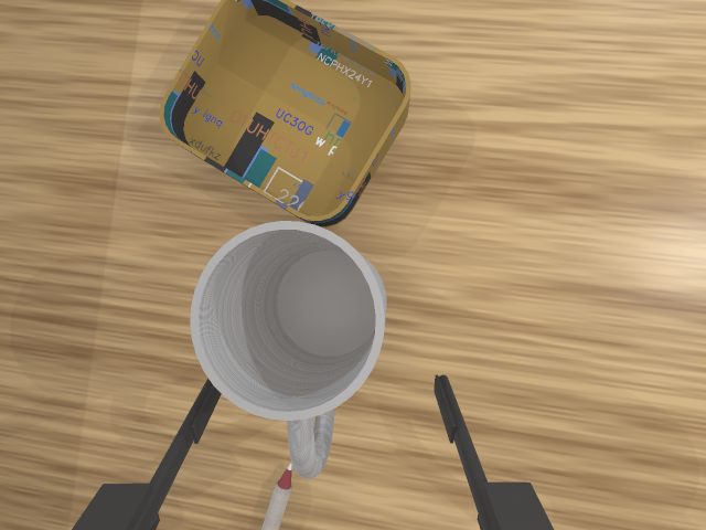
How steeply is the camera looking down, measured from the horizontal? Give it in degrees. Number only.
84
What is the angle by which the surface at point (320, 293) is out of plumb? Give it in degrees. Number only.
90
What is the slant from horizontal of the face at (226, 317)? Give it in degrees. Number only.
90
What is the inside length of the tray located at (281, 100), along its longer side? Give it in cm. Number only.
11.8
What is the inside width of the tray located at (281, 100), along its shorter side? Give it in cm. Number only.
9.5
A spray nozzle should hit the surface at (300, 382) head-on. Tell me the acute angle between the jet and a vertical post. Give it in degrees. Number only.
90
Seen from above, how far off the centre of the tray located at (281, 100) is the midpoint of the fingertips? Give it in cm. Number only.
15.0
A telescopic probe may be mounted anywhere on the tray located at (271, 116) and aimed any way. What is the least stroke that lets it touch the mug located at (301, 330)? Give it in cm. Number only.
1.1
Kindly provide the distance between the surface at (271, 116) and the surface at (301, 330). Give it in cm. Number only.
13.1
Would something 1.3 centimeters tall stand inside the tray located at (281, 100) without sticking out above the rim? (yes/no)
Yes.
